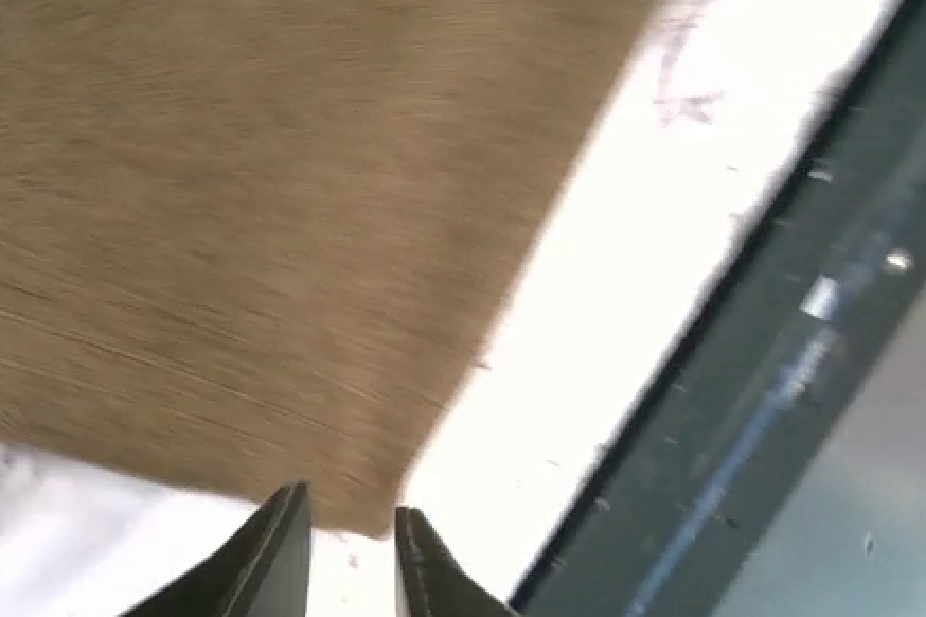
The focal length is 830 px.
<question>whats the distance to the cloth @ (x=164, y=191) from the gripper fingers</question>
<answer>6.7 cm</answer>
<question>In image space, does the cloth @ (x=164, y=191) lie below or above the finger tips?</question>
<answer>above</answer>
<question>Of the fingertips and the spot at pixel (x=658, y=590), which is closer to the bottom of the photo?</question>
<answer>the spot at pixel (x=658, y=590)</answer>
